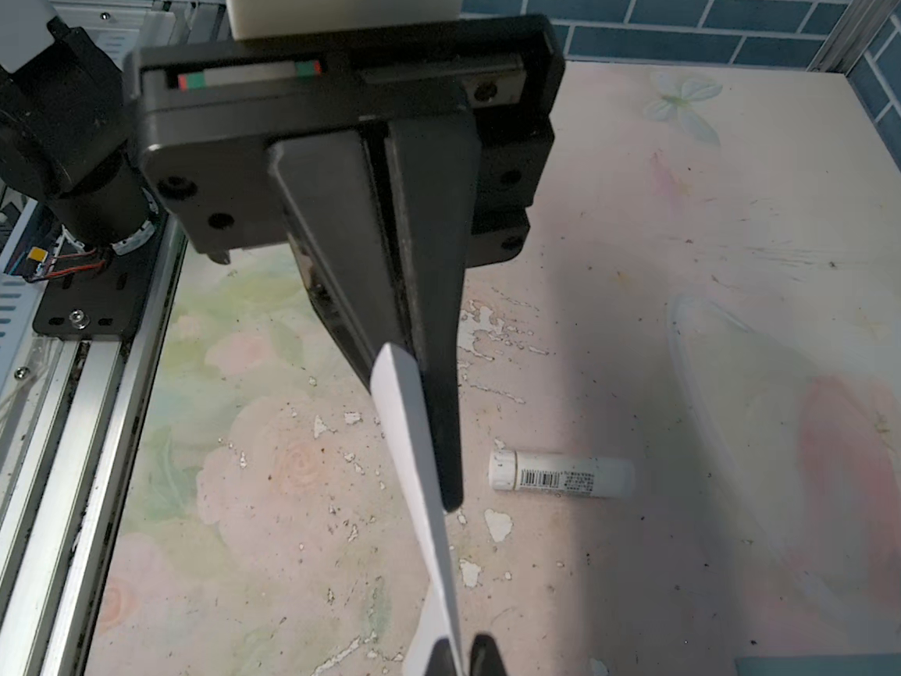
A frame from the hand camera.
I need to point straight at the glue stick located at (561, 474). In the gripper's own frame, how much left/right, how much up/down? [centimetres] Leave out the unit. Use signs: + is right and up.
+7.4, -13.7
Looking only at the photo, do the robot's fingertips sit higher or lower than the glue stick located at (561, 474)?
lower
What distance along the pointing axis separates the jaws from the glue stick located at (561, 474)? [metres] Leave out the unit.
0.224
